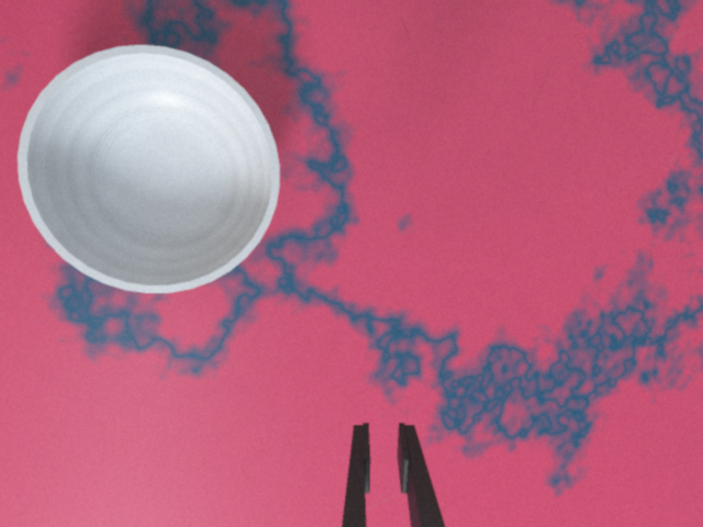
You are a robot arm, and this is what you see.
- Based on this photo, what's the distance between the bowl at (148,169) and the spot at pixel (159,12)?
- I get 2.6 inches.
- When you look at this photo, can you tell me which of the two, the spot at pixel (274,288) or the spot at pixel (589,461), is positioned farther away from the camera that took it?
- The spot at pixel (589,461) sits farther back.
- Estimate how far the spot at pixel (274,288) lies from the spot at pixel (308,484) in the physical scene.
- It comes to 3.9 inches.
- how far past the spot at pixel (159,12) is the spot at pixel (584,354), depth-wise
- About 2.4 inches.
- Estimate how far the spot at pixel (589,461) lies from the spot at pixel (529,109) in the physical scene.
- 7.8 inches
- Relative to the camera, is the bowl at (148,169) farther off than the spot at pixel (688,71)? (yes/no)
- no
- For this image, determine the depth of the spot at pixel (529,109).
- 9.6 inches from the camera.
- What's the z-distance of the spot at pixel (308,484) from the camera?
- About 9.1 inches.
